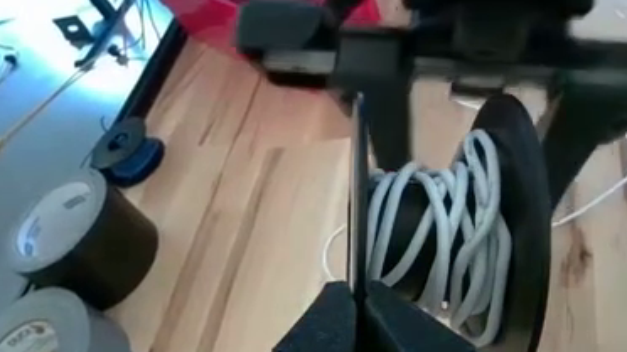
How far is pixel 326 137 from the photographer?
1.626 feet

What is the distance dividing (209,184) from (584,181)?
31.6cm

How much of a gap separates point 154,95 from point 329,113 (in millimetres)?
254

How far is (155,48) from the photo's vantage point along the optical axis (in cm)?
69.8

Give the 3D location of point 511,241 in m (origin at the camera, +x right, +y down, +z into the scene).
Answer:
(0.046, 0.015, 0.127)

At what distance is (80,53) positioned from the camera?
3033 millimetres

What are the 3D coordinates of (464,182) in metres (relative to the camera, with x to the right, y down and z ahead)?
(0.036, 0.002, 0.132)

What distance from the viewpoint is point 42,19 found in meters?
3.509

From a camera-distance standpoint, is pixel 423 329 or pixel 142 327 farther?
pixel 142 327

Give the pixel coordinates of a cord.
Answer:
(440, 221)

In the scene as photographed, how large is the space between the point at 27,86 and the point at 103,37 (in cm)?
53.2

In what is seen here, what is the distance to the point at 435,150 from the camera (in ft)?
1.431

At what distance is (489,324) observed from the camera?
12.6 cm

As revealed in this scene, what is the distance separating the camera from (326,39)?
8.07 inches

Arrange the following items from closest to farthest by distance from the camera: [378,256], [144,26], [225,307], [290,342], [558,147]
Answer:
[290,342] → [378,256] → [558,147] → [225,307] → [144,26]

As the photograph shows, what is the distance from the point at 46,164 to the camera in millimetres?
2390

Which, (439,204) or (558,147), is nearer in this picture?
(439,204)

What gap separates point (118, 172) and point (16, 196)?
2069 millimetres
